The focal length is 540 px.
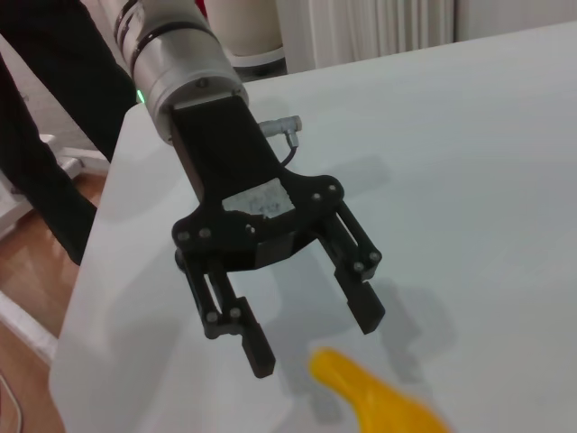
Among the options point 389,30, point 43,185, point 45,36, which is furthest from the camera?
point 389,30

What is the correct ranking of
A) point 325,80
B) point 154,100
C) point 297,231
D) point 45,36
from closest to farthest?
1. point 297,231
2. point 154,100
3. point 325,80
4. point 45,36

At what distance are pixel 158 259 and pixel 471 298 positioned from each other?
236mm

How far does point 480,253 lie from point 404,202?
0.257ft

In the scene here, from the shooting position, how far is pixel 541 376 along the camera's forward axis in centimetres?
30.6

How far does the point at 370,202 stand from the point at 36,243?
1477mm

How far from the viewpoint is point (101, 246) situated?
1.498 feet

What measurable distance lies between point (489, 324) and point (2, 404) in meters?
1.209

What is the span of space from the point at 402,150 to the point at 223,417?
0.289m

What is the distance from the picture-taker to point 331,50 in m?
1.665

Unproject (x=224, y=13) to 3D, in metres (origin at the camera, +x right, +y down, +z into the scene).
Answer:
(-0.253, -0.733, 1.980)

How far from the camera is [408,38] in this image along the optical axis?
1.618 metres

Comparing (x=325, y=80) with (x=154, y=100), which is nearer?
(x=154, y=100)

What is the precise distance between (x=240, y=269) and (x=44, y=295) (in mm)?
1369

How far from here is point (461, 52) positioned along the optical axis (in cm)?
63.5

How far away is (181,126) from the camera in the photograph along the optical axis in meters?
0.305

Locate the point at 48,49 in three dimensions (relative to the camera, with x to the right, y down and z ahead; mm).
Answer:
(-474, -325, 1063)

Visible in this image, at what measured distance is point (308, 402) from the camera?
12.40 inches

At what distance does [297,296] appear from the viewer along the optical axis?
380 millimetres

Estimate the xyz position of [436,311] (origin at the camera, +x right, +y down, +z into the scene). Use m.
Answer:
(0.091, 0.060, 0.351)

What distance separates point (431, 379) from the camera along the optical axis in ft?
1.032

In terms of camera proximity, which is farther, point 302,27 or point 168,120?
point 302,27

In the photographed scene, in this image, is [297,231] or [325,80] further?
[325,80]
